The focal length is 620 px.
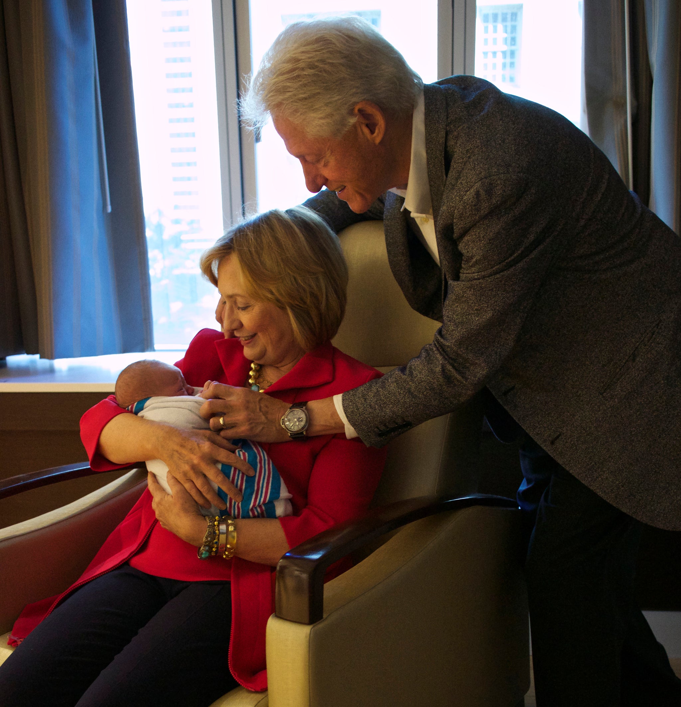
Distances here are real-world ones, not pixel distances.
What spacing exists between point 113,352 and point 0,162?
82 centimetres

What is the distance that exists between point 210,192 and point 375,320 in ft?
4.28

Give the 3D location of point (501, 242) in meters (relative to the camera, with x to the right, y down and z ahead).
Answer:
(0.26, -0.18, 1.02)

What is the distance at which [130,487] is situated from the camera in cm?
155

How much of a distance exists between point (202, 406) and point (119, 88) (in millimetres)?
1659

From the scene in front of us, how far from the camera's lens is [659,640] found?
204 centimetres

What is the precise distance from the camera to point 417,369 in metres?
1.13

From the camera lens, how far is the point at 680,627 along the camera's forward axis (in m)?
2.06

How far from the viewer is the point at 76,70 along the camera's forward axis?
2.29m

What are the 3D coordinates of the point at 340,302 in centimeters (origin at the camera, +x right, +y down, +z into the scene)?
(0, -11, 137)

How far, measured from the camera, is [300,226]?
1.34 meters

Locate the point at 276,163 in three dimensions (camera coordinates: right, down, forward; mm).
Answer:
(-262, -776, 2541)

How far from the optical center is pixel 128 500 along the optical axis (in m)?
1.54

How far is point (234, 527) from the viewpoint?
114 centimetres

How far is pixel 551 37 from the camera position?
232 cm

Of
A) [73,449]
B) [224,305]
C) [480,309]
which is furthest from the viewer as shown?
[73,449]

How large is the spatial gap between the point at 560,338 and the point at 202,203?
181 cm

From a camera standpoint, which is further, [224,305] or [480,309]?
[224,305]

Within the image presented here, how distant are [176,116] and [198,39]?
313 mm

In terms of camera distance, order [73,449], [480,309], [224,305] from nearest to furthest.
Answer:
[480,309], [224,305], [73,449]

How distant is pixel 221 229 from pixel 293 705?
2.00 m

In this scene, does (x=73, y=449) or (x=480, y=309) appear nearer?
(x=480, y=309)

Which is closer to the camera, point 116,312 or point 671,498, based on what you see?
point 671,498
